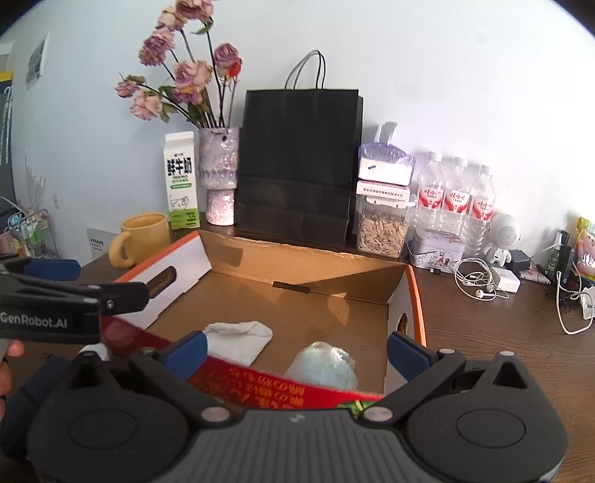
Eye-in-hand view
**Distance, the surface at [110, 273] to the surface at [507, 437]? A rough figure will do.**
around 55 centimeters

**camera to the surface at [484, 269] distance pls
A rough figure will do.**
around 48 centimeters

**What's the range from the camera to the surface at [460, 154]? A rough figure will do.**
around 50 centimeters

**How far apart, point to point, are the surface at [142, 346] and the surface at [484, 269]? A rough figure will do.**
around 59 centimeters

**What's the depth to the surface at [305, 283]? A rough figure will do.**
around 41 centimeters

